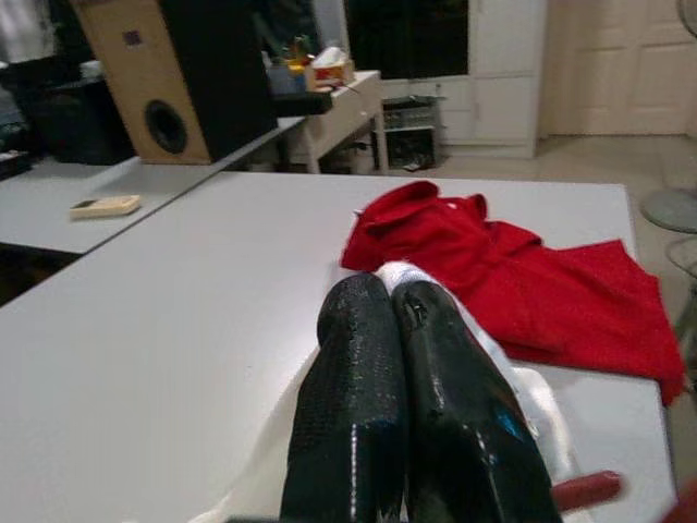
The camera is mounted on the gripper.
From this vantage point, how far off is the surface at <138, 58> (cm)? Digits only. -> 84.8
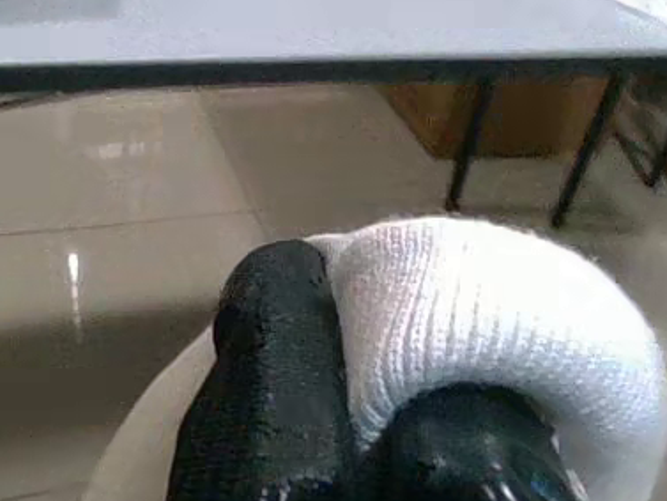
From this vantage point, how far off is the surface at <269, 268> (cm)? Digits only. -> 7.9
